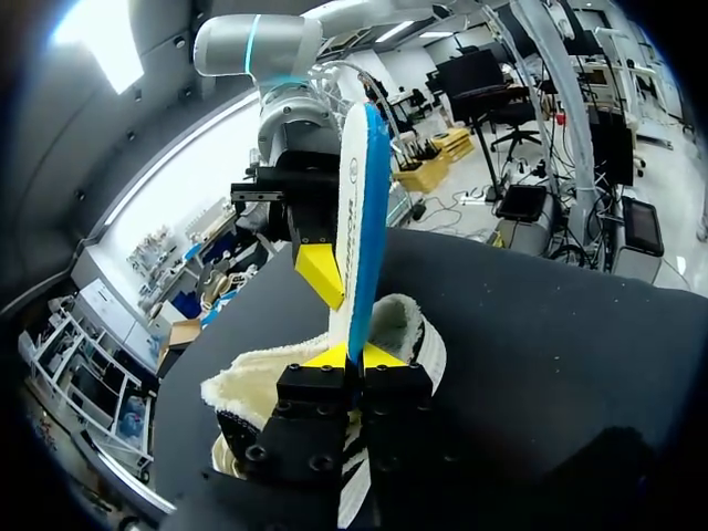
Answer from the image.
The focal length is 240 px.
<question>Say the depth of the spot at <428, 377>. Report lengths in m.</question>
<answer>Roughly 0.076 m from the viewpoint.</answer>
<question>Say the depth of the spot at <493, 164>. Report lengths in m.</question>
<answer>Roughly 1.802 m from the viewpoint.</answer>
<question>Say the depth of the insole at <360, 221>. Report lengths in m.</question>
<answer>Roughly 0.080 m from the viewpoint.</answer>
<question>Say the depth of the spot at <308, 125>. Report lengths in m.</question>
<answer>Roughly 0.209 m from the viewpoint.</answer>
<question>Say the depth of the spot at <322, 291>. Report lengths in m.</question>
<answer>Roughly 0.139 m from the viewpoint.</answer>
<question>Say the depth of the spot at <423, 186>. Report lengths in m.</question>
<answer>Roughly 2.006 m from the viewpoint.</answer>
